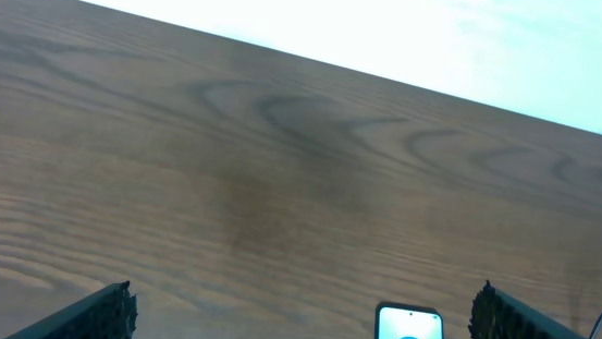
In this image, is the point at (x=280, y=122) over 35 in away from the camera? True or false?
false
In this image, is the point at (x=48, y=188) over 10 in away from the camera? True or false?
true
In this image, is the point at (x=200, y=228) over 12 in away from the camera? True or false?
true
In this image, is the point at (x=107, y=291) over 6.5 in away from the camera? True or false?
false
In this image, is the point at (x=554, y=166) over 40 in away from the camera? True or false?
false
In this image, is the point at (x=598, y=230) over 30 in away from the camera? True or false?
false
